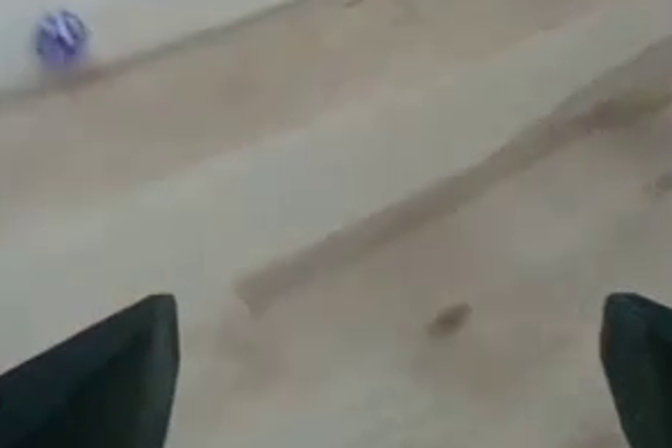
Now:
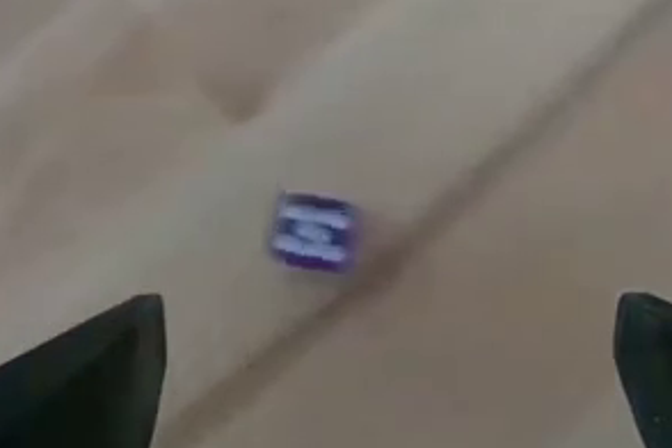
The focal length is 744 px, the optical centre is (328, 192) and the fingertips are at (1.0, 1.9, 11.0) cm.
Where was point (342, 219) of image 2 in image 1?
[77, 30]
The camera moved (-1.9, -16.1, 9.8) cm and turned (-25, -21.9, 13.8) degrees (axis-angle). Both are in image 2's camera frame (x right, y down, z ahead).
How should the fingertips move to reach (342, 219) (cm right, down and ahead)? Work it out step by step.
In image 1: (77, 30)
Lens distortion: small
Without the rotation = (77, 30) rotated by (25, 21.9, -13.8) degrees = (275, -303)
Shift in y = -303 - 219 = -522 px
Pixels from centre = -303 - 192 = -495 px
Depth = (focal length * move down - pixels from centre * move ahead) / shift = (744 * (-16.1) - (-495) * 9.8) / (-522) = (-11978.4 - (-4851)) / (-522) = -7127.4 / (-522) = 13.7 cm
Right of the camera = (x - centre x) * depth / focal length = (342 - 328) * 13.7 / 744 = 0.3 cm
Down from the camera = (y - centre y) * depth / focal length = (219 - 192) * 13.7 / 744 = 0.5 cm
From the fingertips = (right, down, depth) - fingertips = (0.3, 0.5, 13.7) - (1.0, 1.9, 11.0) = (-0.7, -1.4, 2.7) cm
Between the fingers? no
